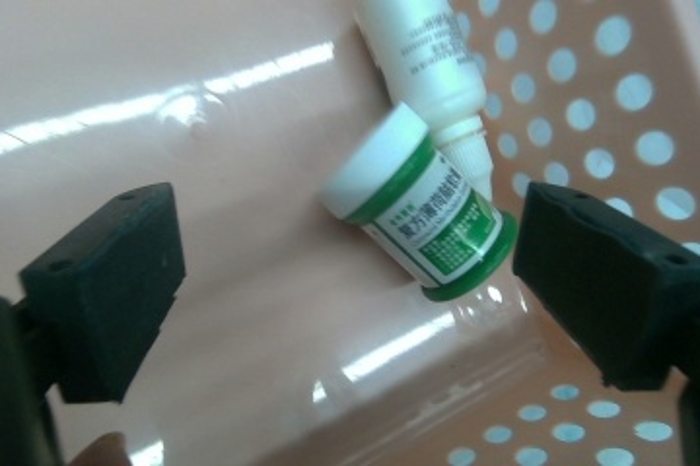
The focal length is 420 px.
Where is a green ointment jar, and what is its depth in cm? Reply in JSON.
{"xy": [395, 191], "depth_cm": 12.0}
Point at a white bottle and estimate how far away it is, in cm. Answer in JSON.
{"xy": [409, 30], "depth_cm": 13.4}
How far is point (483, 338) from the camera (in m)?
0.164
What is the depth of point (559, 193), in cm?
8.7
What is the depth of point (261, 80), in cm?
14.9
